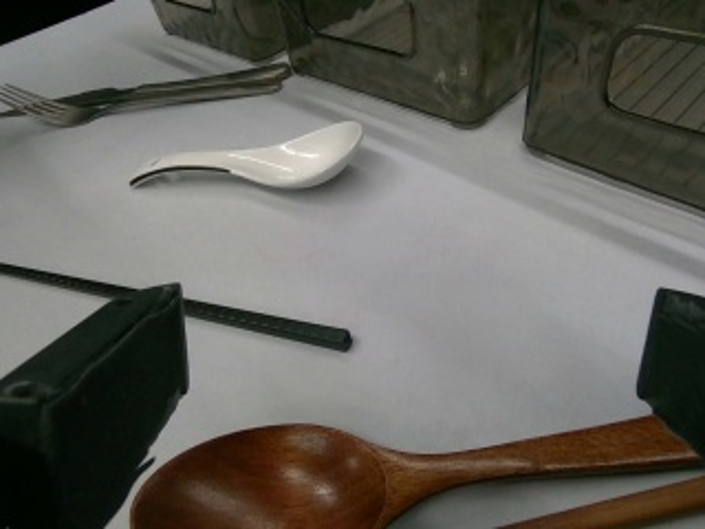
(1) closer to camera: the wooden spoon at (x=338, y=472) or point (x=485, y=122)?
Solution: That's the wooden spoon at (x=338, y=472).
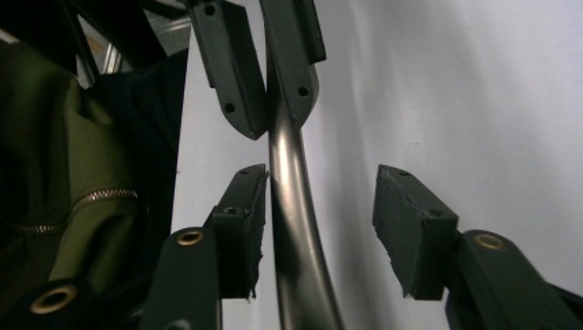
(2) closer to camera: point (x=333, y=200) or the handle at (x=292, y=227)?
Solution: That's the handle at (x=292, y=227).
